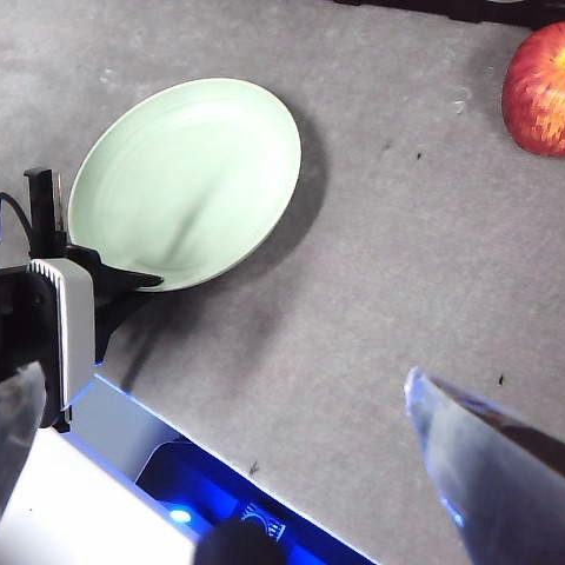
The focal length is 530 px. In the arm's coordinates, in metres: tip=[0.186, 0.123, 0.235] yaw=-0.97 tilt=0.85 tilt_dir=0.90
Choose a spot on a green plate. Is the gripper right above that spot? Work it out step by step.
Green plate: pixel (187, 183)
Going straight down, the gripper lands at: (342, 469)
Offset right in the image ≈ -0.109 m
Offset up in the image ≈ 0.231 m
Image right, in the arm's axes = (cos(yaw), sin(yaw)) = (cos(-0.97), sin(-0.97)) = (0.565, -0.825)
Image up, in the arm's axes = (-sin(yaw), cos(yaw)) = (0.825, 0.565)
Move = offset right × image right + offset up × image up = -0.109 × (0.565, -0.825) + 0.231 × (0.825, 0.565) = (0.129, 0.220) m
New position = tip + move = (0.186, 0.123) + (0.129, 0.220) = (0.315, 0.343) m
Distance to move = √(0.129² + 0.220²) = 0.255 m
Lined up (within 0.02 m)? 0.255 ≥ 0.02, so no
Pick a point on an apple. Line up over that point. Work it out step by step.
Apple: pixel (551, 79)
Going straight down, the gripper lands at: (342, 469)
Offset right in the image ≈ 0.144 m
Offset up in the image ≈ 0.201 m
Image right, in the arm's axes = (cos(yaw), sin(yaw)) = (cos(-0.97), sin(-0.97)) = (0.565, -0.825)
Image up, in the arm's axes = (-sin(yaw), cos(yaw)) = (0.825, 0.565)
Move = offset right × image right + offset up × image up = 0.144 × (0.565, -0.825) + 0.201 × (0.825, 0.565) = (0.247, -0.005) m
New position = tip + move = (0.186, 0.123) + (0.247, -0.005) = (0.433, 0.118) m
Distance to move = √(0.247² + (-0.005)²) = 0.247 m
Already lined up (within 0.02 m)? 0.247 ≥ 0.02, so no
